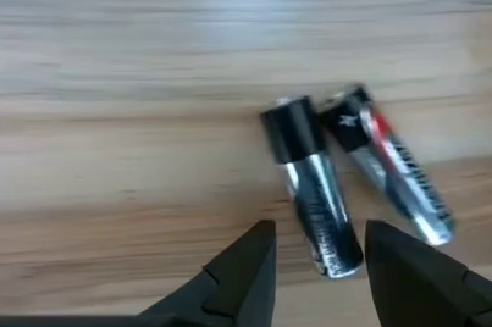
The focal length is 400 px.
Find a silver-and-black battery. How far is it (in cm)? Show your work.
Position in the image: (291, 122)
Edge pixels: (283, 100), (342, 277)
Span in pixels = sqrt((342 - 283)^2 + (277 - 100)^2) = 187 px
Physical span: about 4.9 cm
Depth = focal length * physical span / span in pixels = 400 * 4.9 / 187 = 10.5 cm
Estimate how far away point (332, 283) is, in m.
0.120
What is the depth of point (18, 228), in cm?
10.1
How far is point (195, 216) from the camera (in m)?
0.108
